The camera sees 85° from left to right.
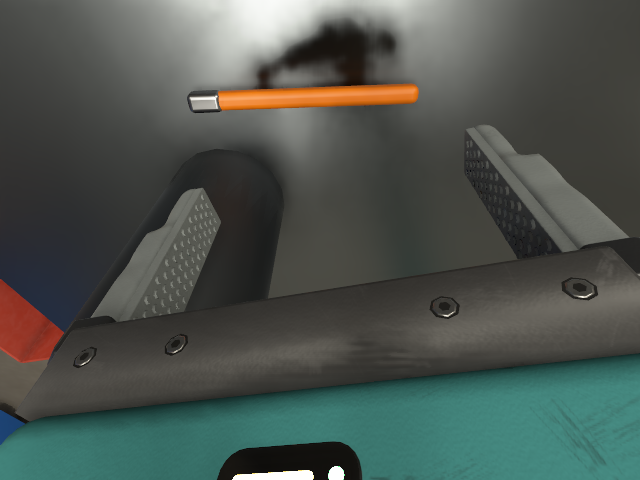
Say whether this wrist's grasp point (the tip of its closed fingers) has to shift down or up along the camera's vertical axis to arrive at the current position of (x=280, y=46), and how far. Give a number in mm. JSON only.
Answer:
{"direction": "up", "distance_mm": 107}

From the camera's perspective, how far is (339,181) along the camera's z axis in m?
0.305

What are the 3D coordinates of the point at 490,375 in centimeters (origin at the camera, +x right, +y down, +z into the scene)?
(2.4, 1.9, 4.8)

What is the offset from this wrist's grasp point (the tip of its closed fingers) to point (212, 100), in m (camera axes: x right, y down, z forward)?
(-0.082, -0.074, 0.099)

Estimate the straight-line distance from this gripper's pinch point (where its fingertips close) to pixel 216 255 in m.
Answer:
0.086

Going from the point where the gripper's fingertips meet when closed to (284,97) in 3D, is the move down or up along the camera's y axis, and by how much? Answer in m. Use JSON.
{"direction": "up", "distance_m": 0.076}

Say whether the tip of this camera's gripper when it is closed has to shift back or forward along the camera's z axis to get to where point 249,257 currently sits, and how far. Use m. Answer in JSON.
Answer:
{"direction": "forward", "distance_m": 0.065}

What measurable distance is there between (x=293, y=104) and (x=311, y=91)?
1.6 cm

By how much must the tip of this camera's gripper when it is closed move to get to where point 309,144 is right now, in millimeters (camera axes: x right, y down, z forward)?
(-13, -52, 133)

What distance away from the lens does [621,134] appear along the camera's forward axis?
27.3 centimetres

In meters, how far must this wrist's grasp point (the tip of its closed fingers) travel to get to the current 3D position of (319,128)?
0.140

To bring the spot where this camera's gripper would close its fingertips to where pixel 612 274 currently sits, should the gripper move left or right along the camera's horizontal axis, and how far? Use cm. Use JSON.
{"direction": "right", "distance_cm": 4.2}

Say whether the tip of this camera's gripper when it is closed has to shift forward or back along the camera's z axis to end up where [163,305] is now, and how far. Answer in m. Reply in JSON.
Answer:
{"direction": "back", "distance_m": 0.038}

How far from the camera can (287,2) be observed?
22.3cm

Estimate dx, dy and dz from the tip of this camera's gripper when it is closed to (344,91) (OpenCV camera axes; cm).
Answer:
(1.3, -7.9, 9.5)

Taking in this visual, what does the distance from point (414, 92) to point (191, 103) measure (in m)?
0.160

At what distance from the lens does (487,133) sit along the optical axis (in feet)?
0.412

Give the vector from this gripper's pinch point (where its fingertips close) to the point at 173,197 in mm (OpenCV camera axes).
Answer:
(-104, -3, 85)

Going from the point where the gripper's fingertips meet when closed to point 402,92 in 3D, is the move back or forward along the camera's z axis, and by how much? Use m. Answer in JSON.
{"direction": "forward", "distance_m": 0.094}
